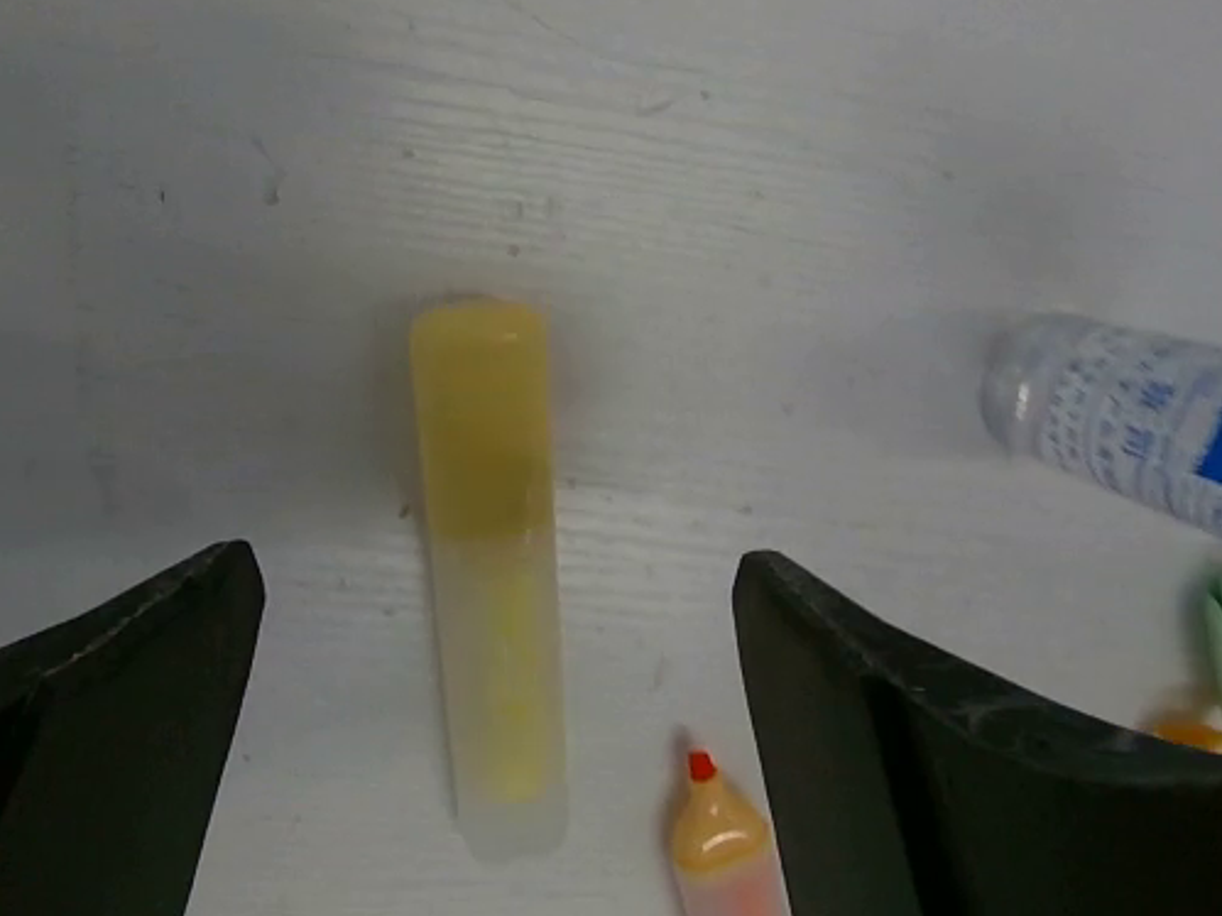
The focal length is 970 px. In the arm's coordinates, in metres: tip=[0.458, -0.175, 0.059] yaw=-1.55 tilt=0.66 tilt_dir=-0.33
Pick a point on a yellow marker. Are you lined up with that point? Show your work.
Yellow marker: pixel (478, 351)
Spot straight below the gripper: (465, 521)
Offset right in the image ≈ 0.003 m
Offset up in the image ≈ 0.031 m
Image right, in the arm's axes = (cos(yaw), sin(yaw)) = (cos(-1.55), sin(-1.55)) = (0.021, -1.000)
Image up, in the arm's axes = (-sin(yaw), cos(yaw)) = (1.000, 0.021)
Move = offset right × image right + offset up × image up = 0.003 × (0.021, -1.000) + 0.031 × (1.000, 0.021) = (0.031, -0.002) m
Target = tip + move = (0.458, -0.175) + (0.031, -0.002) = (0.489, -0.177) m
Distance to move = √(0.031² + (-0.002)²) = 0.031 m
Lined up (within 0.02 m)? 0.031 ≥ 0.02, so no
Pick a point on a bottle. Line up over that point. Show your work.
Bottle: pixel (1201, 432)
Spot straight below the gripper: (465, 521)
Offset right in the image ≈ 0.118 m
Offset up in the image ≈ 0.018 m
Image right, in the arm's axes = (cos(yaw), sin(yaw)) = (cos(-1.55), sin(-1.55)) = (0.021, -1.000)
Image up, in the arm's axes = (-sin(yaw), cos(yaw)) = (1.000, 0.021)
Move = offset right × image right + offset up × image up = 0.118 × (0.021, -1.000) + 0.018 × (1.000, 0.021) = (0.020, -0.118) m
Target = tip + move = (0.458, -0.175) + (0.020, -0.118) = (0.478, -0.293) m
Distance to move = √(0.020² + (-0.118)²) = 0.120 m
Already lined up (within 0.02 m)? 0.120 ≥ 0.02, so no
